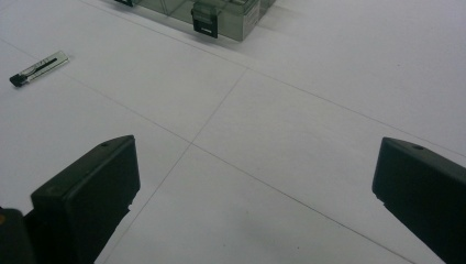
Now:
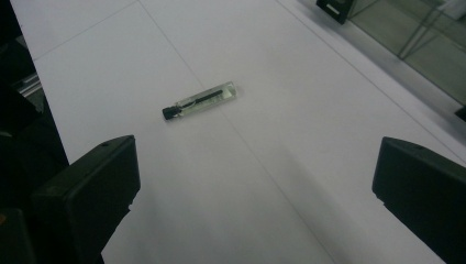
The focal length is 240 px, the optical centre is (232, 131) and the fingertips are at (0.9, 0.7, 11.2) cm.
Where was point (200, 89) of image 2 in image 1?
[35, 60]
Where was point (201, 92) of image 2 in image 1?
[38, 62]
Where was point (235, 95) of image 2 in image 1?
[68, 59]
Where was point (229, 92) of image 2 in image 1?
[62, 59]
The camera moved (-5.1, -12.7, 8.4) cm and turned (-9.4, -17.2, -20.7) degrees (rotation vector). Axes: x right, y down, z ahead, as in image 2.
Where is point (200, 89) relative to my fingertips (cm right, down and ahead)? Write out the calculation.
In image 1: (35, 60)
Lens distortion: small
Corrected for the turn = (35, 60) rotated by (9.4, 17.2, 20.7) degrees = (162, -19)
Parallax in y = -19 - 89 = -108 px
Pixels from centre = -19 - 131 = -150 px
Depth = (focal length * move down - pixels from centre * move ahead) / parallax = (240 * (-12.7) - (-150) * 8.4) / (-108) = (-3048 - (-1260)) / (-108) = -1788 / (-108) = 16.6 cm
Right of the camera = (x - centre x) * depth / focal length = (200 - 232) * 16.6 / 240 = -2.2 cm
Down from the camera = (y - centre y) * depth / focal length = (89 - 131) * 16.6 / 240 = -2.9 cm
From the fingertips = (right, down, depth) - fingertips = (-2.2, -2.9, 16.6) - (0.9, 0.7, 11.2) = (-3.1, -3.6, 5.4) cm
Would closing now pinch that exact spot? no
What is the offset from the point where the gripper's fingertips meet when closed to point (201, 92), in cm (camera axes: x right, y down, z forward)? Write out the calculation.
In image 1: (38, 62)
Lens distortion: small
Corrected for the turn = (38, 62) rotated by (9.4, 17.2, 20.7) degrees = (164, -16)
Parallax in y = -16 - 92 = -108 px
Pixels from centre = -16 - 131 = -147 px
Depth = (focal length * move down - pixels from centre * move ahead) / parallax = (240 * (-12.7) - (-147) * 8.4) / (-108) = (-3048 - (-1234.8)) / (-108) = -1813.2 / (-108) = 16.8 cm
Right of the camera = (x - centre x) * depth / focal length = (201 - 232) * 16.8 / 240 = -2.2 cm
Down from the camera = (y - centre y) * depth / focal length = (92 - 131) * 16.8 / 240 = -2.7 cm
From the fingertips = (right, down, depth) - fingertips = (-2.2, -2.7, 16.8) - (0.9, 0.7, 11.2) = (-3.1, -3.4, 5.6) cm
Would closing now pinch that exact spot? no
